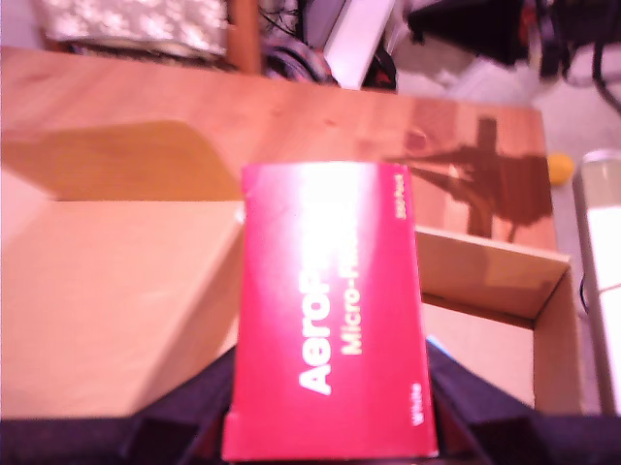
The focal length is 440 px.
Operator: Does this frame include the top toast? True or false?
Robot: false
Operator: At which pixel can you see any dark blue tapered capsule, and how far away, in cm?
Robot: I can't see the dark blue tapered capsule here.
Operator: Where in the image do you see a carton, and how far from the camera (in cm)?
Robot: (330, 309), 8 centimetres
